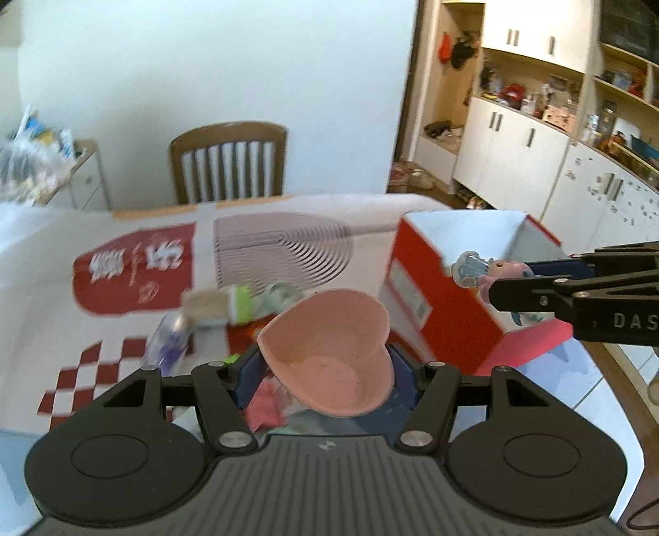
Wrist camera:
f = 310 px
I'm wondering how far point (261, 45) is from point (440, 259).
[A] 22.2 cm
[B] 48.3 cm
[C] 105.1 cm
[C] 105.1 cm
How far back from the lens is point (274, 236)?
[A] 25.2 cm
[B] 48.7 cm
[B] 48.7 cm
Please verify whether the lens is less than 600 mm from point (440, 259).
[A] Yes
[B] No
[A] Yes
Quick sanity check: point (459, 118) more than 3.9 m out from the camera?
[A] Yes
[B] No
[B] No
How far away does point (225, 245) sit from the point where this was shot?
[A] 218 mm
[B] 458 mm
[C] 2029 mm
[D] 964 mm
[B] 458 mm
